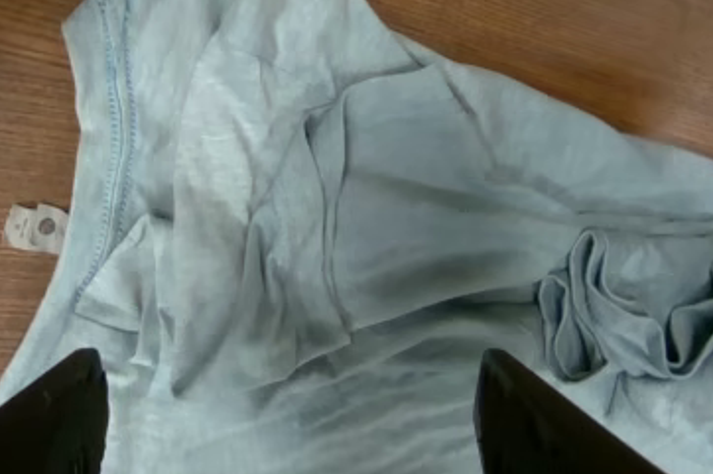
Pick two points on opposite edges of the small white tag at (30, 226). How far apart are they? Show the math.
True size ≈ 2.0 cm
Edges: (7, 224), (63, 231)
Size in pixels = sqrt((63 - 7)^2 + (231 - 224)^2) = 56 px
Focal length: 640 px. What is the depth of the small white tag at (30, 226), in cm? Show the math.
Distance = focal length * true size / size in pixels = 640 * 2.0 / 56 = 22.9 cm
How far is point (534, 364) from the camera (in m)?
0.308
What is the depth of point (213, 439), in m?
0.278
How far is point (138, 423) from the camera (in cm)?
26.6
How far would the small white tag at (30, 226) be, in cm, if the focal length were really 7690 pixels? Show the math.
Distance = focal length * true size / size in pixels = 7690 * 2.0 / 56 = 274.6 cm
